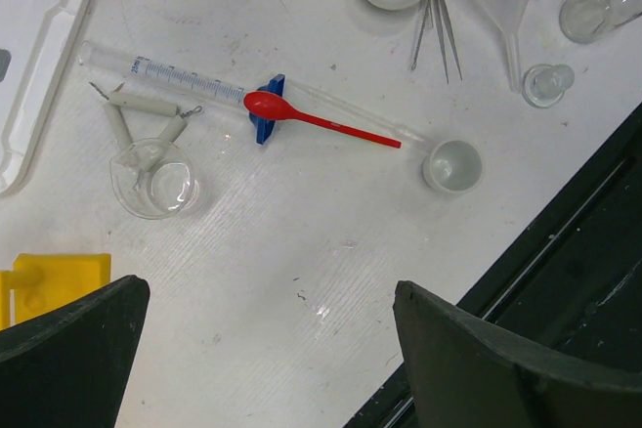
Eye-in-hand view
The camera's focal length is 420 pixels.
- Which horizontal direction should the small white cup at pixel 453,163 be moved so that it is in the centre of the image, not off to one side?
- Left
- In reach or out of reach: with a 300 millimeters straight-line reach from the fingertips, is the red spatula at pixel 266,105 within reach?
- Yes
